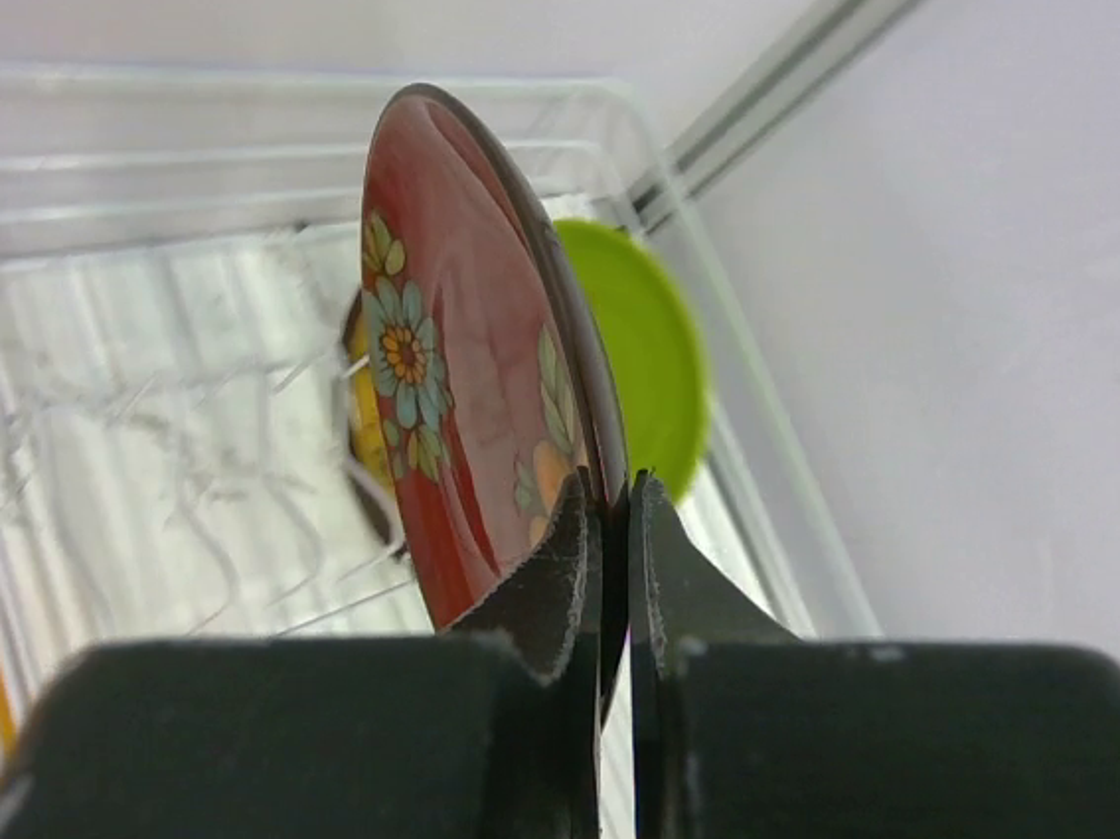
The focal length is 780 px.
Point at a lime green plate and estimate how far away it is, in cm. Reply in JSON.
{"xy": [642, 354], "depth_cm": 33.5}
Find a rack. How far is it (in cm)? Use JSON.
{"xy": [159, 166], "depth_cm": 29.4}
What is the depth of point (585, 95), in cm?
38.5
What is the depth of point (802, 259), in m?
0.473
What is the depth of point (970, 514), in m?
0.433
